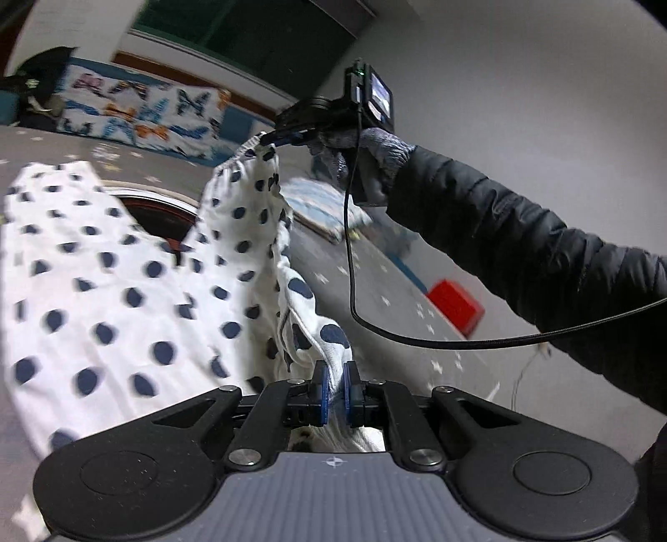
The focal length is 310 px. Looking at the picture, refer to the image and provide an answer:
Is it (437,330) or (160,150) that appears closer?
(437,330)

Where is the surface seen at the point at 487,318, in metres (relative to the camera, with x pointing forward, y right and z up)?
(1.776, 0.945, -0.159)

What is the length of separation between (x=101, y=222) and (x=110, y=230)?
0.060 feet

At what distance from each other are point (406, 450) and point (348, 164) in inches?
13.16

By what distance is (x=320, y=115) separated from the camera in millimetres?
321

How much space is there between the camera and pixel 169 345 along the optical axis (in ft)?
0.700

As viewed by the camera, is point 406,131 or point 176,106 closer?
point 176,106

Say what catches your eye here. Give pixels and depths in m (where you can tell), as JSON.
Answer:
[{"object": "grey star-print mat", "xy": [375, 271]}, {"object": "black cable", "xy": [351, 272]}, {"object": "grey knit glove", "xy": [382, 146], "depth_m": 0.313}, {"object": "garment", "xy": [138, 288], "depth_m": 0.234}]

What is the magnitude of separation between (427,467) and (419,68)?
115.21 inches

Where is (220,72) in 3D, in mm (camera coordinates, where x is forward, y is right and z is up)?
(1979, -966, 1836)

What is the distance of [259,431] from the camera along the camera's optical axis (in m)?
0.069

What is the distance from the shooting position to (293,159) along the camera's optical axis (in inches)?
87.29

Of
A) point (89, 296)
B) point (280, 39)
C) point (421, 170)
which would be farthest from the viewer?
point (280, 39)

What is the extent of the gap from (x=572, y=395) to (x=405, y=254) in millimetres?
1516

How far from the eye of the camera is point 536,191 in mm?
1592

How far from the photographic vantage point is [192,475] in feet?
0.161

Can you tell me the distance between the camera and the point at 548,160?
4.986 ft

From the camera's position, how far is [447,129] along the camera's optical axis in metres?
1.981
